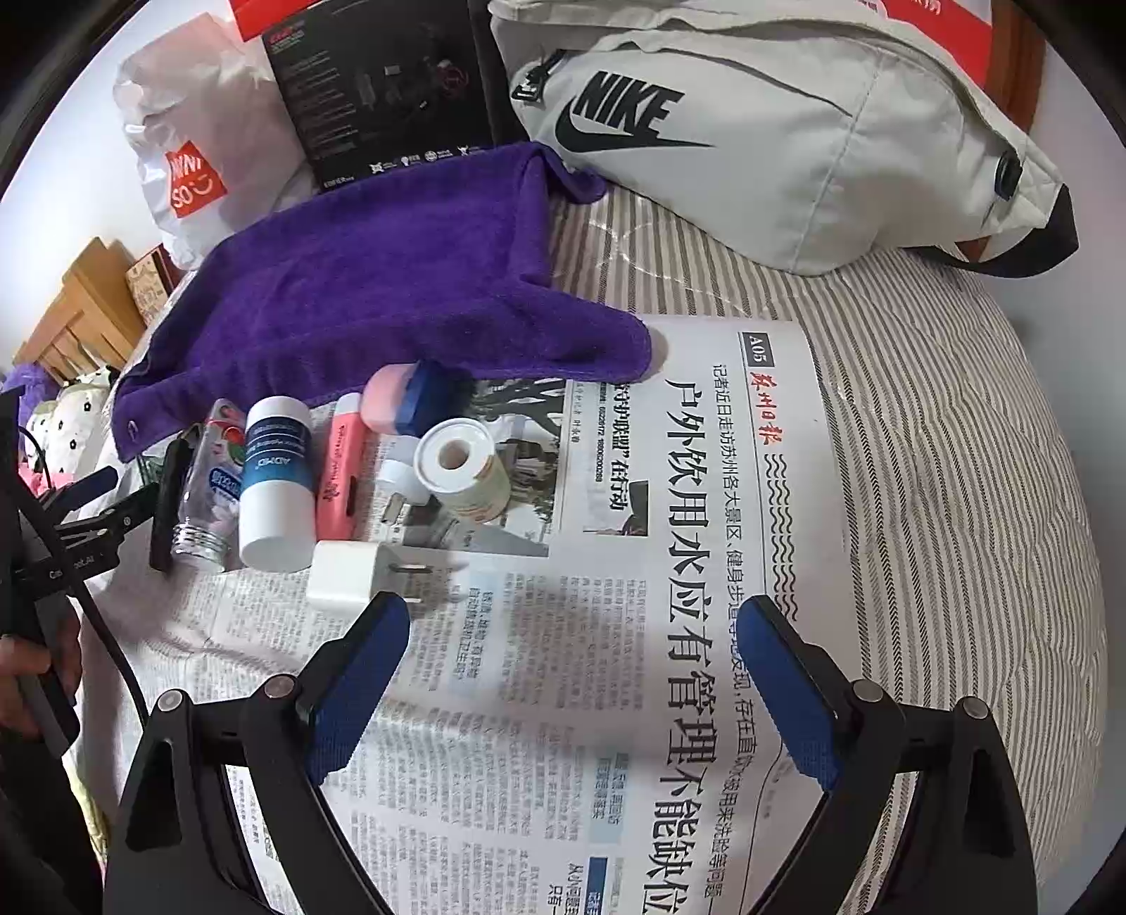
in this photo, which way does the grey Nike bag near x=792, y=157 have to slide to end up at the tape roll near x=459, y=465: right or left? Left.
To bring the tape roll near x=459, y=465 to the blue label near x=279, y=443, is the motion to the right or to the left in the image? Left.
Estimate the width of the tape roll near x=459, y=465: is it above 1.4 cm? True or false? True.
